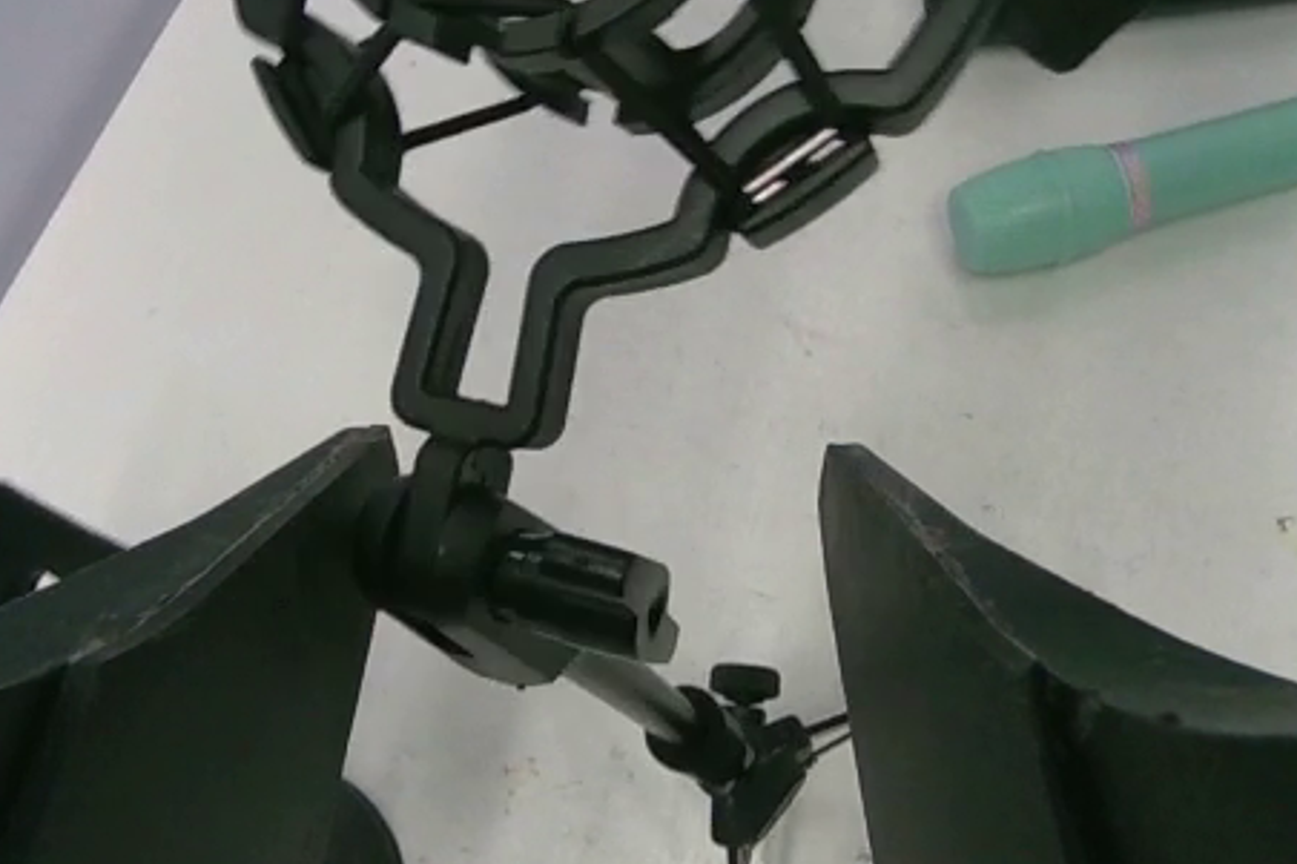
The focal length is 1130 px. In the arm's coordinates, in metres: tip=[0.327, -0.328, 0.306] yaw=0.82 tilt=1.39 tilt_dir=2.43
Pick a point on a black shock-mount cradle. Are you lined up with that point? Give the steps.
Black shock-mount cradle: at (437, 543)
Going straight down, the gripper lands at: (601, 464)
Offset right in the image ≈ -0.013 m
Offset up in the image ≈ -0.017 m
Image right, in the arm's axes = (cos(yaw), sin(yaw)) = (cos(0.82), sin(0.82)) = (0.682, 0.731)
Image up, in the arm's axes = (-sin(yaw), cos(yaw)) = (-0.731, 0.682)
Move = offset right * image right + offset up * image up = -0.013 * (0.682, 0.731) + (-0.017) * (-0.731, 0.682) = (0.004, -0.021) m
Target = tip + move = (0.327, -0.328) + (0.004, -0.021) = (0.331, -0.349) m
Distance to move = sqrt(0.004^2 + (-0.021)^2) = 0.021 m
Lined up (within 0.02 m)? 0.021 >= 0.02, so no
